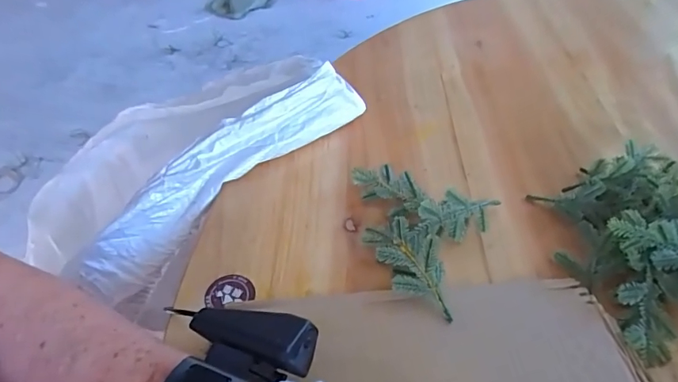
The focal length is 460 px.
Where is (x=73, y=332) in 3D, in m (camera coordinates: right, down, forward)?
(-0.143, 0.076, 0.250)

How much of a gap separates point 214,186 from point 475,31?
39.7 cm

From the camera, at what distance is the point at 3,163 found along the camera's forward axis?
56.96 inches

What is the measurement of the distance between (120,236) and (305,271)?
0.17m

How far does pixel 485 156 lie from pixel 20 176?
4.926 ft

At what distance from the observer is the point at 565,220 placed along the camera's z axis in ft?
1.20

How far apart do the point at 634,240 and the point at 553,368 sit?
4.31 inches

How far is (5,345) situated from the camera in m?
0.24

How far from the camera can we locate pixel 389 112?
481mm

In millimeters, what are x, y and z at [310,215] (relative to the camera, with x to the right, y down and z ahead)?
(-23, 20, 375)

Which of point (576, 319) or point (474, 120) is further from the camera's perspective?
point (474, 120)

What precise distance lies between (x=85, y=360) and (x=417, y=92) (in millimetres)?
389

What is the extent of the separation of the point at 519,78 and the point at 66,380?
50.0cm

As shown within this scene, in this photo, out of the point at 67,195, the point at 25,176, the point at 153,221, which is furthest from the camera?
the point at 25,176

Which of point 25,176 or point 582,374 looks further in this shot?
point 25,176

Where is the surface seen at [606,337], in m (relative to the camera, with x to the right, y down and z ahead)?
(0.171, 0.094, 0.298)

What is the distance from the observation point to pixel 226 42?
6.215ft

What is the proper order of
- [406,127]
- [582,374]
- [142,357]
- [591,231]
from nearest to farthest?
[142,357] → [582,374] → [591,231] → [406,127]

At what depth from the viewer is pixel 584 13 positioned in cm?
65.0

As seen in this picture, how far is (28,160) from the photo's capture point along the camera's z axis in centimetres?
143.2

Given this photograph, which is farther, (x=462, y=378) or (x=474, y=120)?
(x=474, y=120)

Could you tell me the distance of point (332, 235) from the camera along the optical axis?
36.8 centimetres

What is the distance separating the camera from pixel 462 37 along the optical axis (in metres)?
0.58
